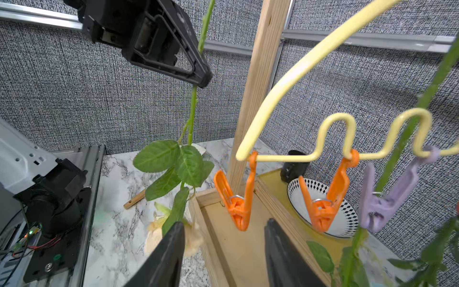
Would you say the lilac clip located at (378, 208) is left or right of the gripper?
Hmm, right.
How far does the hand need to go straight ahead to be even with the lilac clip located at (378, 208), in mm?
Roughly 16 mm ahead of the tips.
